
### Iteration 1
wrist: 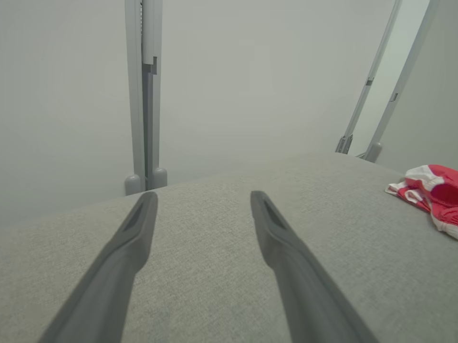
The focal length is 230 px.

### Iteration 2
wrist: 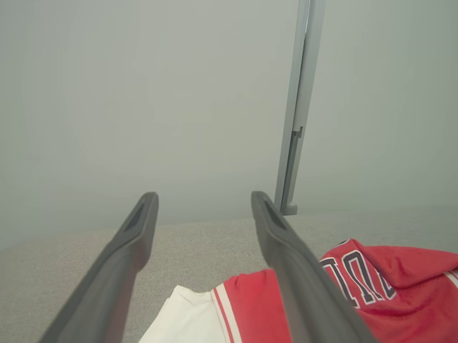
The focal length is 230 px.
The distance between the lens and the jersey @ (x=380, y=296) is two hundred fifty-five millimetres.
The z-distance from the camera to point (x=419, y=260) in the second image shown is two hundred eighty-two millimetres.
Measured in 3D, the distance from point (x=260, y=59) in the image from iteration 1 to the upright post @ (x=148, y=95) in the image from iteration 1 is three hundred thirty millimetres.
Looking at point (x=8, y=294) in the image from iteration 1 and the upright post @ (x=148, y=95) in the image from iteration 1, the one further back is the upright post @ (x=148, y=95) in the image from iteration 1.
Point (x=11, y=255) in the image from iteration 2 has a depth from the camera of three hundred forty-nine millimetres.
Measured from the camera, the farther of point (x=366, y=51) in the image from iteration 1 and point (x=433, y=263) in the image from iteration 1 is point (x=366, y=51) in the image from iteration 1.
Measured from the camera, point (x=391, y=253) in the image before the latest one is two hundred thirty-two millimetres away.
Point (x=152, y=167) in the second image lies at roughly six hundred sixty millimetres from the camera.
